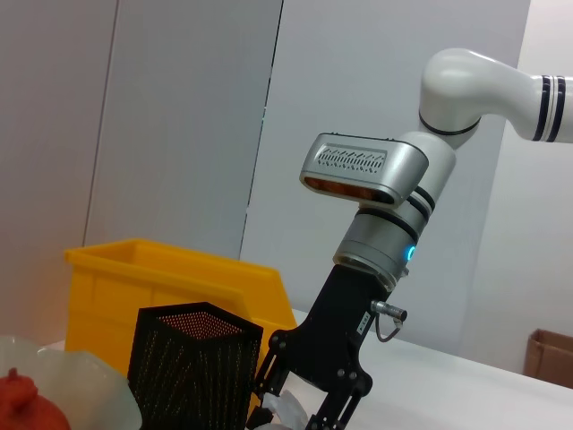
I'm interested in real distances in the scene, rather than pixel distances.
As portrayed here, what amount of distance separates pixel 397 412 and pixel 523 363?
2.332m

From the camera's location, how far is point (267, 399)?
1.355ft

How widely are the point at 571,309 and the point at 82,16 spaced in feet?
8.519

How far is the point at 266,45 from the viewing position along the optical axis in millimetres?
935

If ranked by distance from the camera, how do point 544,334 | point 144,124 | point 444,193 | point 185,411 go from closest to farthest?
1. point 185,411
2. point 144,124
3. point 444,193
4. point 544,334

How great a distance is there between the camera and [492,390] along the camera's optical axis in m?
0.717

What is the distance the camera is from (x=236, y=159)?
0.919 meters

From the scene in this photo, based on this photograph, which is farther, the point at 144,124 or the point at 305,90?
the point at 305,90

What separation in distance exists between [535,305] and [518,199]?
51.1 centimetres

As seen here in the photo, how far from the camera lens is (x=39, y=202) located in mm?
554

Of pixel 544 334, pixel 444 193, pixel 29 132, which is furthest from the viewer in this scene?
pixel 544 334

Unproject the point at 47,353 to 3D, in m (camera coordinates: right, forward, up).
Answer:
(-0.197, 0.466, -0.115)

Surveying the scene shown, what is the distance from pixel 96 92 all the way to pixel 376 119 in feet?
1.577

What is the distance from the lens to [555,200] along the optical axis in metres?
2.525

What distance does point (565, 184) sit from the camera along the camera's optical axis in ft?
8.224

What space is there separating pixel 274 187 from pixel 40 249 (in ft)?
1.573

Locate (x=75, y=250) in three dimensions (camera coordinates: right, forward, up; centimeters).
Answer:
(-20.3, 54.4, -3.3)

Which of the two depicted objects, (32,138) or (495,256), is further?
(495,256)

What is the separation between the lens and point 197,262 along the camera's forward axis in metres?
0.639

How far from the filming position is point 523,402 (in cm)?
69.2

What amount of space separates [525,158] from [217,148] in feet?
6.918

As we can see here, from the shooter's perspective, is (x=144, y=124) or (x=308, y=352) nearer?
(x=308, y=352)

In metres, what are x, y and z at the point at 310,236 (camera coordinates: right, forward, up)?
(0.052, 0.959, -0.033)
